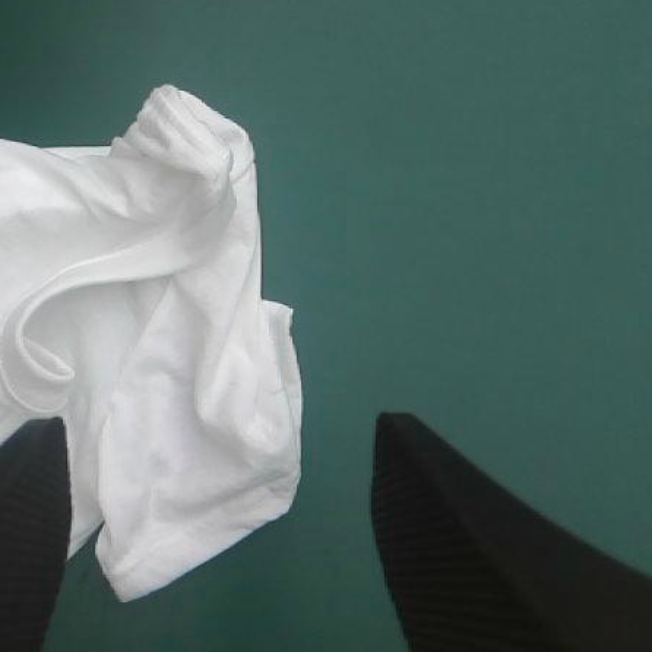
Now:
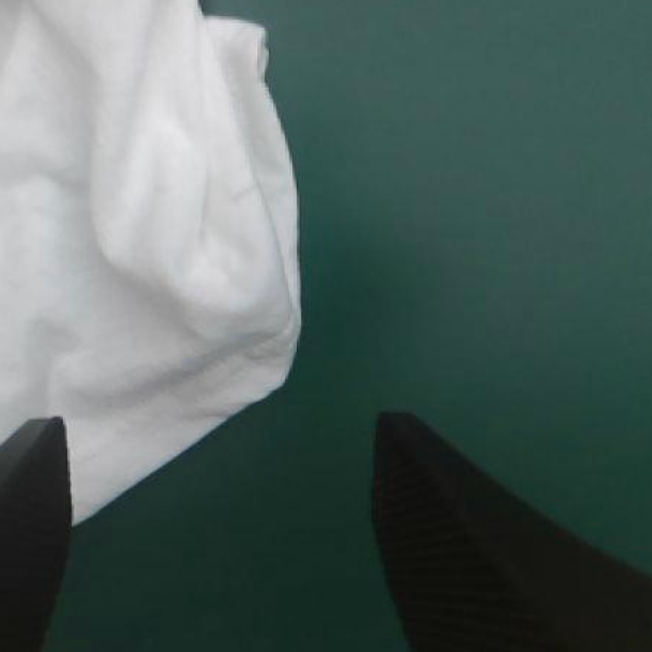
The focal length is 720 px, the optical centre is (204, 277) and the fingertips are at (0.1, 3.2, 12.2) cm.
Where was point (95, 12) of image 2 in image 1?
[213, 292]
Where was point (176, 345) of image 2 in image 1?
[233, 473]
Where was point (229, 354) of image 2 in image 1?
[260, 484]
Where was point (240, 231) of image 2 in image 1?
[274, 411]
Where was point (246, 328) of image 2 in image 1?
[274, 465]
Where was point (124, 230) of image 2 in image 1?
[213, 404]
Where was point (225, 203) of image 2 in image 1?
[267, 396]
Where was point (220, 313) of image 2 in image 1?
[262, 454]
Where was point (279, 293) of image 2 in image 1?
[293, 448]
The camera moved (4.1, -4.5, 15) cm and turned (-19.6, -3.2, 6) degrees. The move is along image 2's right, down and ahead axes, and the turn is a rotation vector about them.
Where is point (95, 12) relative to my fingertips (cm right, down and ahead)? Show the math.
In image 1: (213, 292)
Lens distortion: small
With the camera's turn undone = (213, 292) rotated by (19.6, 3.2, -6) degrees = (243, 34)
Shift in x = 243 - 95 = 148 px
Pixels from centre = 243 - 204 = 39 px
Depth = (focal length × move right - pixels from centre × move ahead) / shift = (720 × 4.1 - 39 × 15) / 148 = (2952 - 585) / 148 = 2367 / 148 = 16.0 cm
Right of the camera = (x - centre x) × depth / focal length = (95 - 204) × 16.0 / 720 = -2.4 cm
Down from the camera = (y - centre y) × depth / focal length = (12 - 277) × 16.0 / 720 = -5.9 cm
Offset = (right, down, depth) - fingertips = (-2.4, -5.9, 16.0) - (0.1, 3.2, 12.2) = (-2.5, -9.1, 3.8) cm
Is that point where the fingertips would close? no
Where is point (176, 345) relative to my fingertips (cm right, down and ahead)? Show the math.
In image 1: (233, 473)
Lens distortion: small
With the camera's turn undone = (233, 473) rotated by (19.6, 3.2, -6) degrees = (279, 217)
Shift in y = 217 - 345 = -128 px
Pixels from centre = 217 - 277 = -60 px
Depth = (focal length × move down - pixels from centre × move ahead) / shift = (720 × (-4.5) - (-60) × 15) / (-128) = (-3240 - (-900)) / (-128) = -2340 / (-128) = 18.3 cm
Right of the camera = (x - centre x) × depth / focal length = (176 - 204) × 18.3 / 720 = -0.7 cm
Down from the camera = (y - centre y) × depth / focal length = (345 - 277) × 18.3 / 720 = 1.7 cm
Offset = (right, down, depth) - fingertips = (-0.7, 1.7, 18.3) - (0.1, 3.2, 12.2) = (-0.8, -1.5, 6.1) cm
Is that point where the fingertips would close? no
